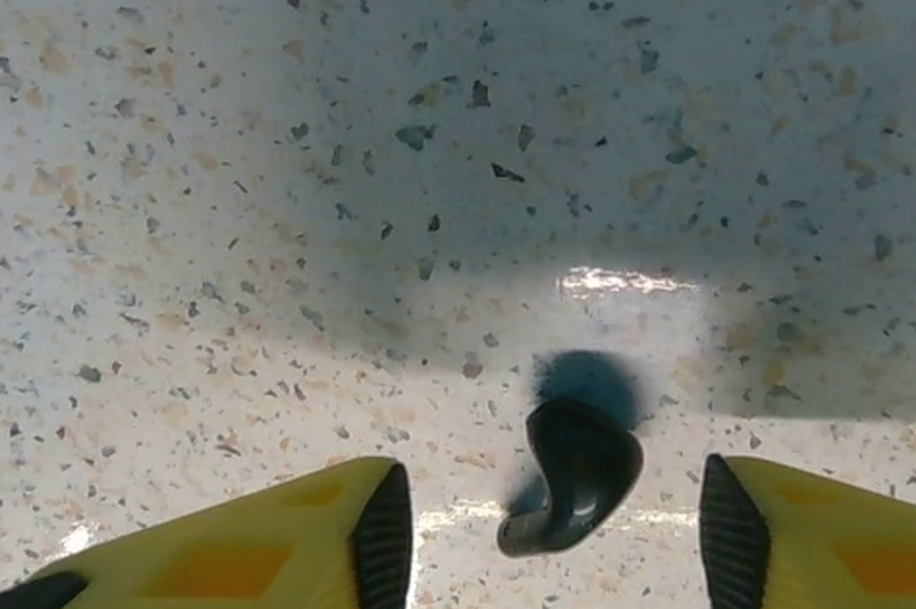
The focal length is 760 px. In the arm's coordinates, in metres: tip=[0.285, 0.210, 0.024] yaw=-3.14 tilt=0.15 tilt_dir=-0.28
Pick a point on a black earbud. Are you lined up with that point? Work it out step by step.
Black earbud: at (591, 457)
Where the gripper would land: (562, 456)
Error right in the picture ≈ 0.004 m
Error up in the picture ≈ 0.001 m
Picture right, in the arm's axes = (cos(yaw), sin(yaw)) = (cos(-3.14), sin(-3.14)) = (-1.000, -0.002)
Picture up, in the arm's axes = (-sin(yaw), cos(yaw)) = (0.002, -1.000)
Move = error right × picture right + error up × picture up = 0.004 × (-1.000, -0.002) + 0.001 × (0.002, -1.000) = (-0.004, -0.001) m
Goal = tip + move = (0.285, 0.210) + (-0.004, -0.001) = (0.281, 0.209) m
Distance to move = √((-0.004)² + (-0.001)²) = 0.004 m
Lined up (within 0.02 m)? 0.004 < 0.02, so yes
